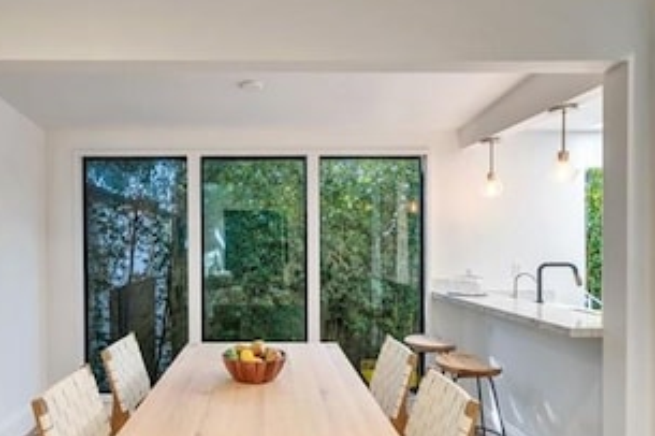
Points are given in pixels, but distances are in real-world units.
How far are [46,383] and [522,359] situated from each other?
3.59 m

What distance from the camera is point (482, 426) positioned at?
3.96m

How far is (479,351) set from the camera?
4240 mm

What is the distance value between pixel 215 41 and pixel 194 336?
9.71 ft

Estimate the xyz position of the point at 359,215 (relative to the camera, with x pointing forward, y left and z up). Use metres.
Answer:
(4.88, -0.24, 0.01)

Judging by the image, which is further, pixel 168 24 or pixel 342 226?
pixel 342 226

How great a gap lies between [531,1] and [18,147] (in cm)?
339

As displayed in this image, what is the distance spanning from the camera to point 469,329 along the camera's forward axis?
4.44 m

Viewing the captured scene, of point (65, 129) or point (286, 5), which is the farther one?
point (65, 129)

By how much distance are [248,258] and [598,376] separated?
2776 millimetres

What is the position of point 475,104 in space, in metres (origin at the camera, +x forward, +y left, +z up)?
(4.17, -1.00, 0.78)

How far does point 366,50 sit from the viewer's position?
238 cm

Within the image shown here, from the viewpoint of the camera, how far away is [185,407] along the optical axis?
79.0 inches

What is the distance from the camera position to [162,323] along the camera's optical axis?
4.63 metres

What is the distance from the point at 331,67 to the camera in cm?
244

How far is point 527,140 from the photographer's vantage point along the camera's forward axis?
5.12 metres

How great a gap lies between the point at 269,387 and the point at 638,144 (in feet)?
5.90

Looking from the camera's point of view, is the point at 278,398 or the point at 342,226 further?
the point at 342,226

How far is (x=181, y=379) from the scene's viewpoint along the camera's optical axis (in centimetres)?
240

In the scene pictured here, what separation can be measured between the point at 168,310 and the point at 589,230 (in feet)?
12.2

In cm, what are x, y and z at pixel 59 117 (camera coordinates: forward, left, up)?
(411, 204, 76)
